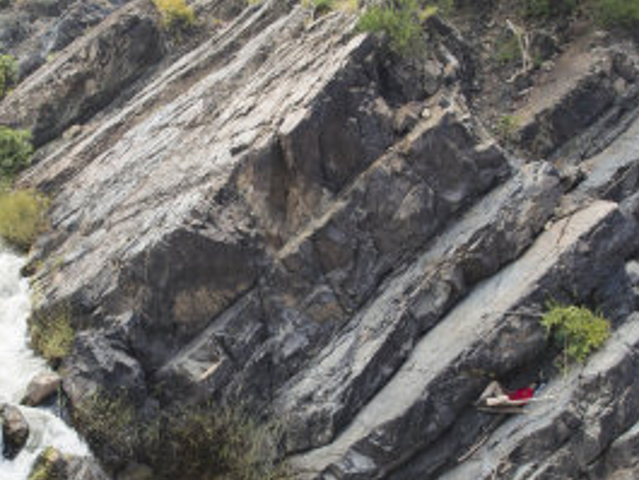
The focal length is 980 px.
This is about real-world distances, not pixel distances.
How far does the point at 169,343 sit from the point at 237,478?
277 cm

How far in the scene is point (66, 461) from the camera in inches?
509

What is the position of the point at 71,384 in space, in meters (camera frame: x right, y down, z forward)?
(-4.05, 2.36, 15.58)

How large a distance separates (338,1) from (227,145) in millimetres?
5194

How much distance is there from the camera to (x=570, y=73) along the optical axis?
2146 cm

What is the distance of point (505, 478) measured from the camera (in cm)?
1464

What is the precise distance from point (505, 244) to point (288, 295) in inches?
149

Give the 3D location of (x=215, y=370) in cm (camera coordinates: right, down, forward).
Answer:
(-171, 215, 1600)

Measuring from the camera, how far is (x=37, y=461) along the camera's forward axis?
13.3m

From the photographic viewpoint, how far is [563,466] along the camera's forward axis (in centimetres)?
1462

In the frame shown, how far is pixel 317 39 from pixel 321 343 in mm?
7096

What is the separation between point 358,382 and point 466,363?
172cm

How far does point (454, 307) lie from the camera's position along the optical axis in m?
16.9

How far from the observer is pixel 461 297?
17.0m

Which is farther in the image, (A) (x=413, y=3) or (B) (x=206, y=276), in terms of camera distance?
(A) (x=413, y=3)

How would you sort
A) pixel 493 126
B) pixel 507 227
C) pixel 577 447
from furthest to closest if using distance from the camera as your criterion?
1. pixel 493 126
2. pixel 507 227
3. pixel 577 447

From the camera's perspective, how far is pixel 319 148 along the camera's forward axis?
59.2 feet

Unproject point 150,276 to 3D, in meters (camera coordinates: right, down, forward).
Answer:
(-2.90, 0.62, 16.66)

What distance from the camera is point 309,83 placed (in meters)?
19.0

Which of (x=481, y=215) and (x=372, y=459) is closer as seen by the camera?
(x=372, y=459)

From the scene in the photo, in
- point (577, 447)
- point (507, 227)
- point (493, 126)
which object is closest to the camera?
point (577, 447)

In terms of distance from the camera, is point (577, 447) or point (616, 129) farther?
point (616, 129)

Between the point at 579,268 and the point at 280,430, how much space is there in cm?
554
